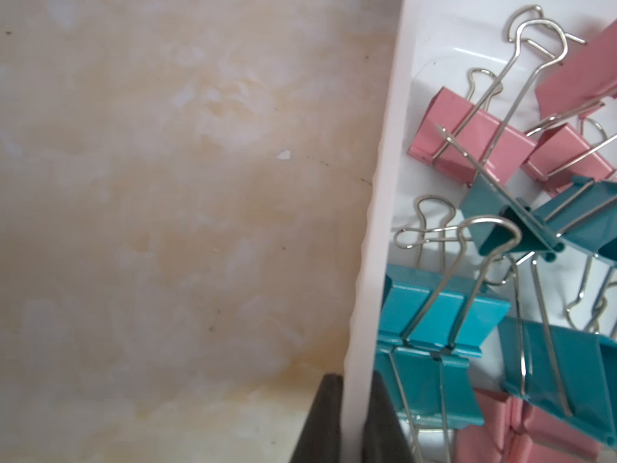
what is distance of pixel (157, 255) to the camera
Use a full sentence.
=> The depth of pixel (157, 255) is 14.3 cm.
Is pixel (118, 65) or pixel (202, 437) the nearer one? Use a full sentence.
=> Between pixel (202, 437) and pixel (118, 65), the nearer to the camera turns out to be pixel (202, 437).
Which is the more distant of pixel (551, 5) and pixel (17, 15)? Use a full sentence.
=> Seen from the camera, of pixel (551, 5) and pixel (17, 15) the further one is pixel (17, 15).
How far are pixel (17, 15) and pixel (202, 437) from each other? Use a full sentence.
=> Between pixel (17, 15) and pixel (202, 437), the distance is 20.3 cm.
